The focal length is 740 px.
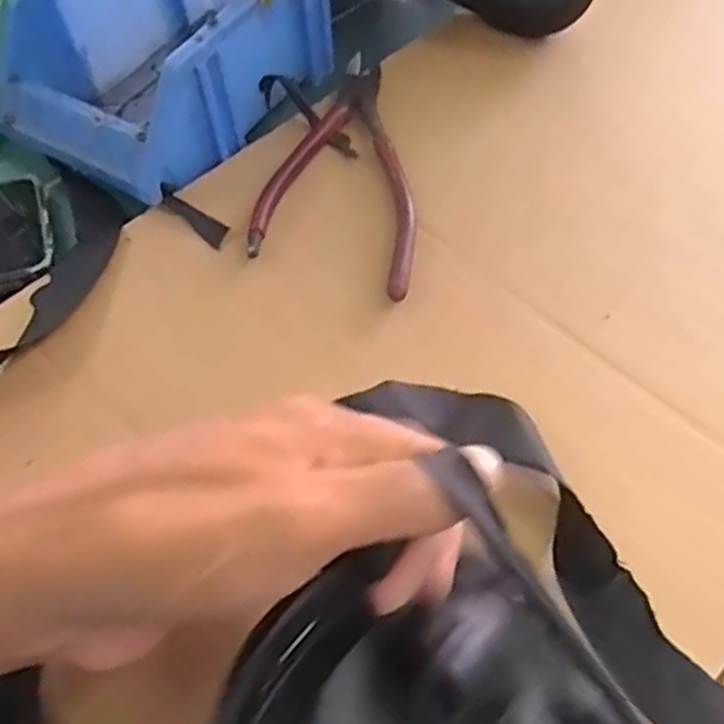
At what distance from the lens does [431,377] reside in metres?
0.32

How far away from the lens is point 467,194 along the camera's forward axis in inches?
14.96

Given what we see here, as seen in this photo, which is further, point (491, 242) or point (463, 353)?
point (491, 242)

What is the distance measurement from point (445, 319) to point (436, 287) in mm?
18

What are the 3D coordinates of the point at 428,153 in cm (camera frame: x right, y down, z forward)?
(3.6, -11.1, 39.5)

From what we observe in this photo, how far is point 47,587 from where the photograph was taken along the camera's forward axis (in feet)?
0.51

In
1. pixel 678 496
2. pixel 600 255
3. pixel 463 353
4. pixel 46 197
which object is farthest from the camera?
pixel 46 197

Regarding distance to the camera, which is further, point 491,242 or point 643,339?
point 491,242

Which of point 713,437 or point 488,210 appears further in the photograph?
point 488,210

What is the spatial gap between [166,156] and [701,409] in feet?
0.90

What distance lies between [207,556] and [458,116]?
32.7 cm

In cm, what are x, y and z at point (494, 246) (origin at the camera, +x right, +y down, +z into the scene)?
(6.5, -5.6, 36.1)

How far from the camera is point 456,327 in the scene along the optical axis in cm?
33.1

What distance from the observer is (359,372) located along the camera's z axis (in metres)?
0.32

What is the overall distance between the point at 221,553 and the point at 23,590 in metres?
0.04

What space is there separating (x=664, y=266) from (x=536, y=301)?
67mm

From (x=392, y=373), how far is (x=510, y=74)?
8.87 inches

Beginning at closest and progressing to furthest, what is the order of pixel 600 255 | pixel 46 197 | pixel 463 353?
pixel 463 353 → pixel 600 255 → pixel 46 197

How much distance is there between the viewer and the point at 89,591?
0.15m

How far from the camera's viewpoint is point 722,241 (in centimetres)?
35.8

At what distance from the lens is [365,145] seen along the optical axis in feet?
1.30

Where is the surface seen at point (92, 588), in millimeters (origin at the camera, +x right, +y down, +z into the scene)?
(-56, 47, 154)

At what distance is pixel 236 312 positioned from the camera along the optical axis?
34.6cm
